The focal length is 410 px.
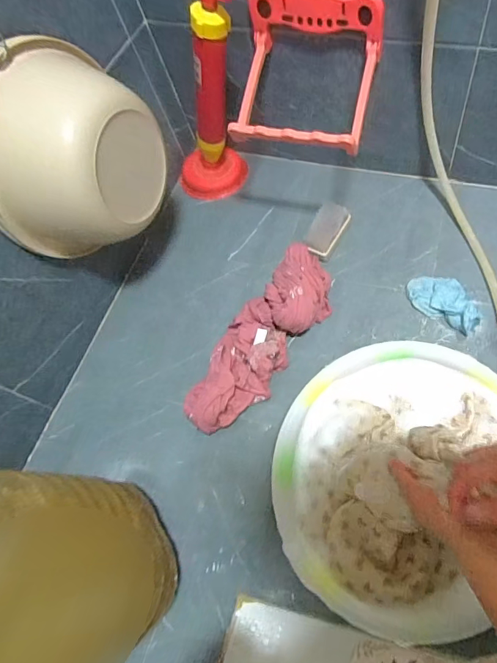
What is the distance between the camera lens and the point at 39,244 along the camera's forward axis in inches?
27.14

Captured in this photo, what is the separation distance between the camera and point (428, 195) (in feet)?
2.719

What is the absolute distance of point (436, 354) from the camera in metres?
0.567

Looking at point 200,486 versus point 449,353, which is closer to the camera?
point 449,353

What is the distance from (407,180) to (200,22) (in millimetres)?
489

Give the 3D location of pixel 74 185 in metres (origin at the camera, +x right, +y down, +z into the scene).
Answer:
(-0.221, -0.202, 0.635)

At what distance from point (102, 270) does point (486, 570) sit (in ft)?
2.619

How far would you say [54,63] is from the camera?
61.8 cm

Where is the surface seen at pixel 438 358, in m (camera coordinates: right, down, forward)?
(0.286, 0.039, 0.565)

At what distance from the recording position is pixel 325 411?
1.927 ft

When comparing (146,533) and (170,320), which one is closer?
(146,533)

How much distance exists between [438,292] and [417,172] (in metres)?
0.308

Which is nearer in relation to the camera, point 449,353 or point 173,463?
point 449,353

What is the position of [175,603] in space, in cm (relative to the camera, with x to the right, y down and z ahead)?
(-8.3, 36.8, 61.3)

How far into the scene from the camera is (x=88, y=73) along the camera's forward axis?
636mm

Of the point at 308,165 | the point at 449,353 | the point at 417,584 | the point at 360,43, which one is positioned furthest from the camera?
the point at 308,165

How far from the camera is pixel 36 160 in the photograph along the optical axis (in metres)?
0.608

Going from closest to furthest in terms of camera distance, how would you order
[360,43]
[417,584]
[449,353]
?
[417,584], [449,353], [360,43]

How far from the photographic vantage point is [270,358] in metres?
0.693

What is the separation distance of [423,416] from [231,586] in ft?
1.185

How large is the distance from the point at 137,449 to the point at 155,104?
0.671m

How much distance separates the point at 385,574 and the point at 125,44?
0.919 meters

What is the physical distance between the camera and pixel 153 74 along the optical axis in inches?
33.56
